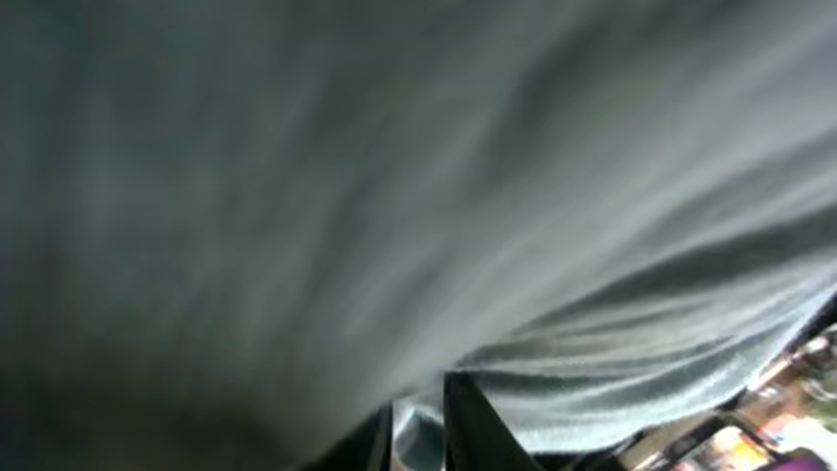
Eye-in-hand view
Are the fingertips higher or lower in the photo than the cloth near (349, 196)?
The fingertips are lower in the photo.
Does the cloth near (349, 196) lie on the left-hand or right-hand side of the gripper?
Left, that's it.
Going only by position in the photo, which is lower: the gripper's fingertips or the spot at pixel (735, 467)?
In the photo, the spot at pixel (735, 467) appears lower than the gripper's fingertips.
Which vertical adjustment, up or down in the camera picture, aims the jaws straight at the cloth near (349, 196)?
It has to go up to point at the cloth near (349, 196).
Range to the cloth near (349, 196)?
75 millimetres from the camera.
